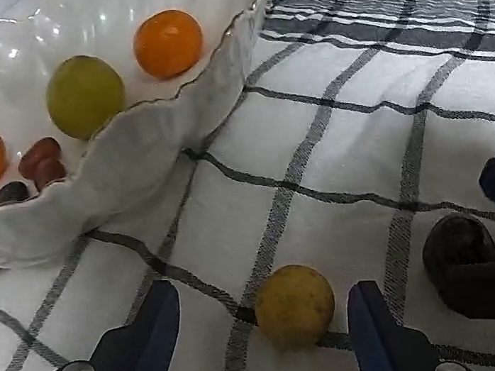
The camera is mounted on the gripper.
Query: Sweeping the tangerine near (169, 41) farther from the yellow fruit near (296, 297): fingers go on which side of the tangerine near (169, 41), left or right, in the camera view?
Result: Right.
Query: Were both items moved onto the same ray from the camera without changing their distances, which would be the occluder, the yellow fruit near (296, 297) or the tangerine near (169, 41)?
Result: The yellow fruit.
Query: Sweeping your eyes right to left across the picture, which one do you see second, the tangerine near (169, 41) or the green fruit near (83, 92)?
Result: The green fruit.
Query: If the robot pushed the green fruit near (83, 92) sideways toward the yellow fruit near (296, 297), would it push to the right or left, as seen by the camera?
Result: Right.
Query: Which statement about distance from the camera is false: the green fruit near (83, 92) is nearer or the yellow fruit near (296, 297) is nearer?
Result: The green fruit is nearer.
